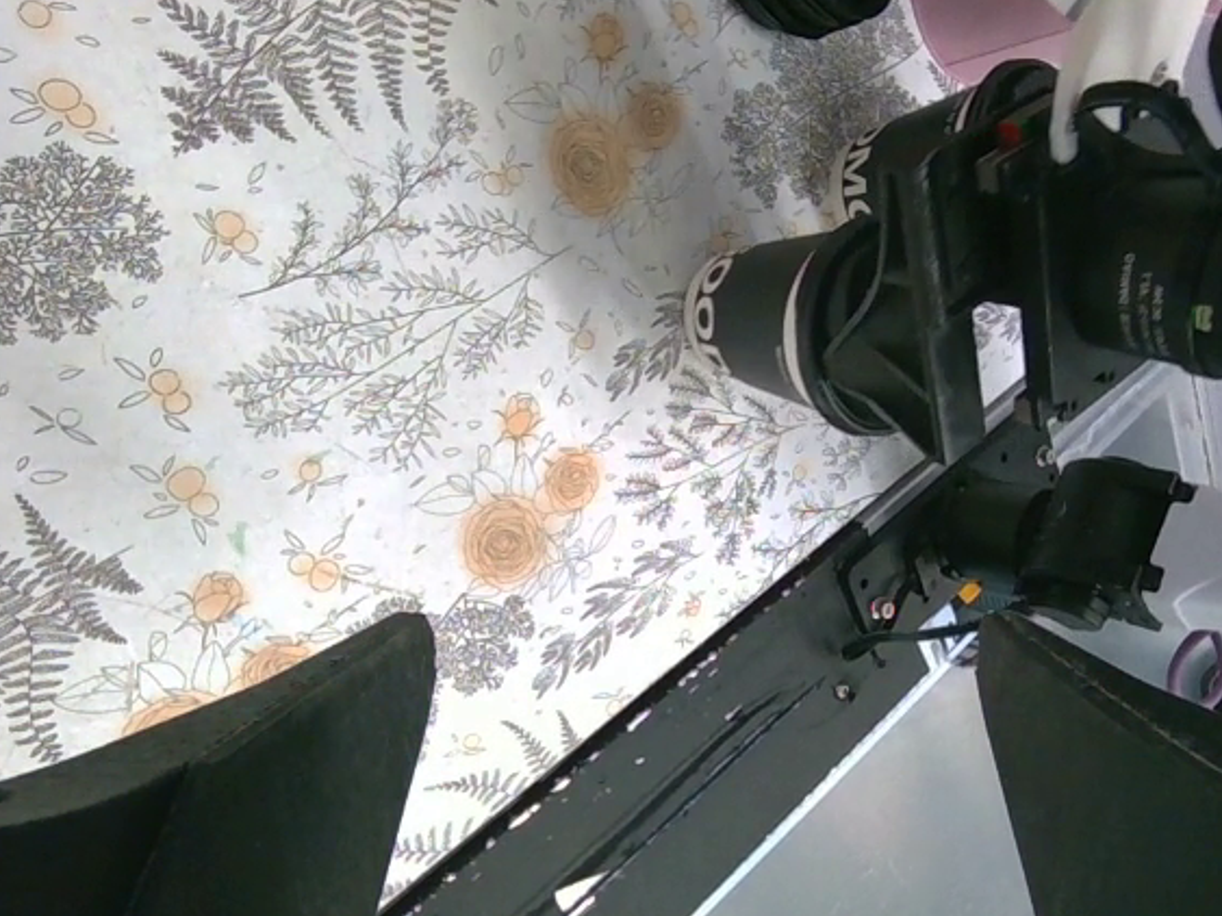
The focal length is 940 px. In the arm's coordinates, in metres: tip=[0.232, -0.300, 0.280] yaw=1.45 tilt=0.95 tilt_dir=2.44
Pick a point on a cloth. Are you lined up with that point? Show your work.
Cloth: at (261, 233)
Spot straight below the gripper: (293, 482)
Offset right in the picture ~ -0.007 m
Offset up in the picture ~ 0.093 m
Picture right, in the arm's axes = (cos(yaw), sin(yaw)) = (cos(1.45), sin(1.45)) = (0.121, 0.993)
Picture up, in the arm's axes = (-sin(yaw), cos(yaw)) = (-0.993, 0.121)
Move = offset right * picture right + offset up * picture up = -0.007 * (0.121, 0.993) + 0.093 * (-0.993, 0.121) = (-0.093, 0.004) m
Goal = tip + move = (0.232, -0.300) + (-0.093, 0.004) = (0.139, -0.296) m
Length of the move = sqrt((-0.093)**2 + 0.004**2) = 0.093 m
Lined up (within 0.02 m)? 0.093 >= 0.02, so no
